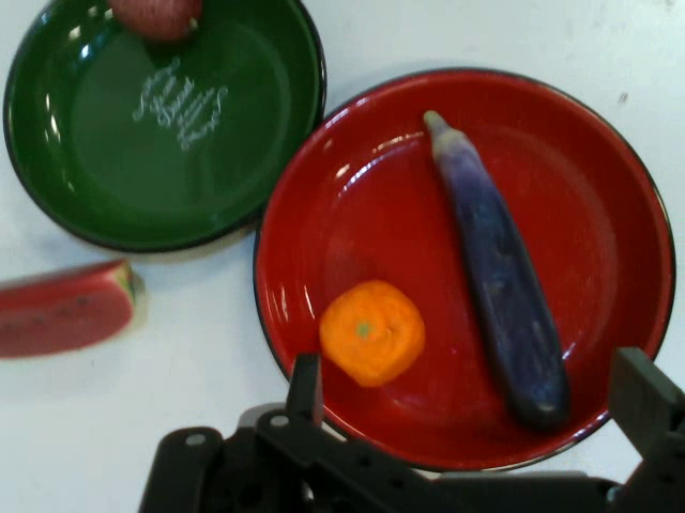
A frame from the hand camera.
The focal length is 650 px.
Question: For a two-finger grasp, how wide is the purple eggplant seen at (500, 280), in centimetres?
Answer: 4.0 centimetres

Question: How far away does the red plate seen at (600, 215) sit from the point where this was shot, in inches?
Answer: 16.1 inches

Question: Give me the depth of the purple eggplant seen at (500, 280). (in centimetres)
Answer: 37.9 centimetres

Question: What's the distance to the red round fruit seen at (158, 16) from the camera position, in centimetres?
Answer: 42.7 centimetres

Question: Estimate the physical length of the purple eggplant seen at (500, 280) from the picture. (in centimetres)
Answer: 18.0 centimetres

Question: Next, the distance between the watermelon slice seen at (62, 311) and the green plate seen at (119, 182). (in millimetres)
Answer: 116 millimetres

